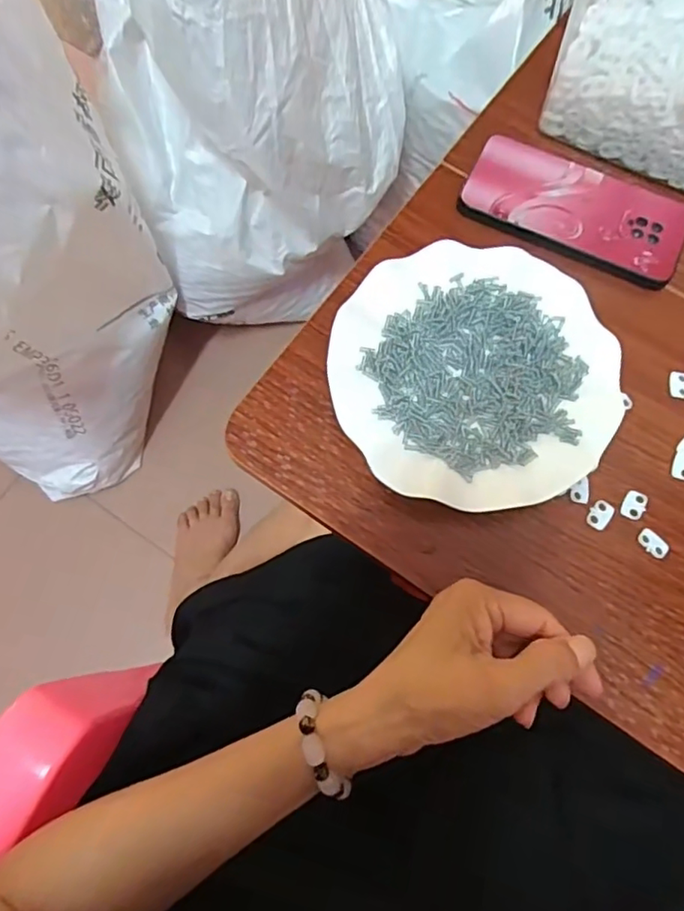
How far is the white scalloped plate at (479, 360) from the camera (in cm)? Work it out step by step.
Edge pixels: (327, 371), (621, 371)
Physical size: about 19.4 cm
Size in the image = 621 - 327 = 294 px
Focal length: about 580 px
Depth = focal length * physical size / size in the image = 580 * 19.4 / 294 = 38.3 cm
